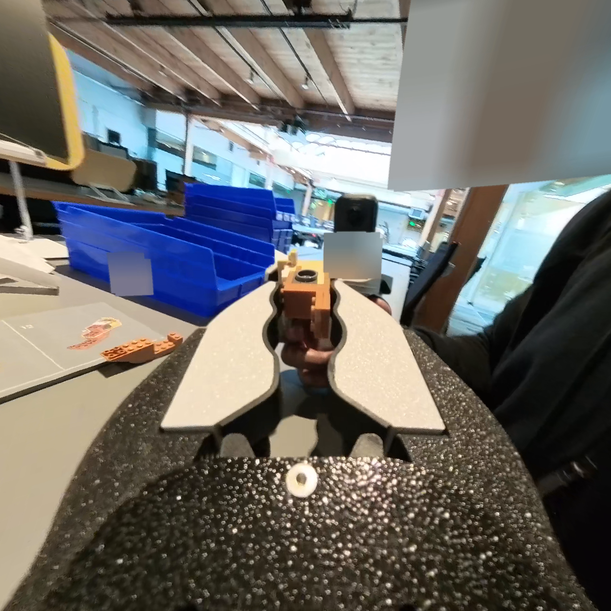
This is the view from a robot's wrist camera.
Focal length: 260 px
What's the distance from my viewpoint to the orange-brown lego assembly near (297,299)?
=> 4.9 inches
Length of the straight line joining the spot at pixel (214,46) and the open instruction booklet near (49,344)?
=> 255.2 inches
Which object lies further away from the lens, the spot at pixel (35,309) or the open instruction booklet near (49,344)?
=> the spot at pixel (35,309)
Quick one: the spot at pixel (88,82) or the spot at pixel (533,352), which is farther out from the camera?
=> the spot at pixel (88,82)
Is the spot at pixel (573,422) located more distant from the camera compared to the spot at pixel (419,354)?
=> yes
Range to the spot at pixel (214,46)?
=> 179.3 inches
distance from camera to the spot at pixel (458,326)?
=> 144.6 inches
What distance is there between the spot at pixel (458,326) and the orange-brown lego assembly near (297,299)?
=> 164.6 inches
